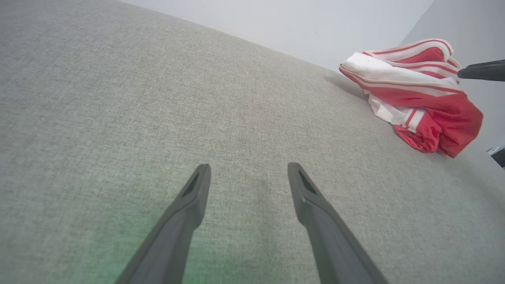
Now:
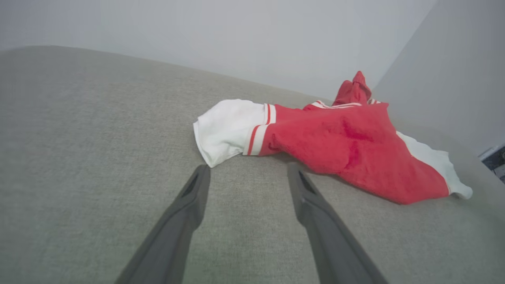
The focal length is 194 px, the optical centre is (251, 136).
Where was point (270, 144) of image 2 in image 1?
moved
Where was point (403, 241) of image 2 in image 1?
[407, 210]
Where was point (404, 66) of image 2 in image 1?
hidden
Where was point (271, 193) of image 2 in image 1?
[251, 137]
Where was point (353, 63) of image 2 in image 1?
[360, 39]
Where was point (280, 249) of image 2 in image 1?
[254, 198]
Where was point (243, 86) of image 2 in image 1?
[235, 37]
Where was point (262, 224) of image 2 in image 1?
[235, 168]
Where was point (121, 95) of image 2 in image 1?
[87, 22]
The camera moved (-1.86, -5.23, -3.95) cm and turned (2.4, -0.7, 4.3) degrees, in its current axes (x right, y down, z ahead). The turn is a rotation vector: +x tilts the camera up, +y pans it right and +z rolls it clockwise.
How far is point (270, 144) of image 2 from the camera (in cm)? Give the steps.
In image 1: it moved, so can't triangulate
Estimated depth ~ 21.6 cm
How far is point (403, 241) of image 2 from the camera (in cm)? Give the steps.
In image 1: (407, 210)
Lens distortion: too large to triangulate
Estimated depth ~ 20.6 cm
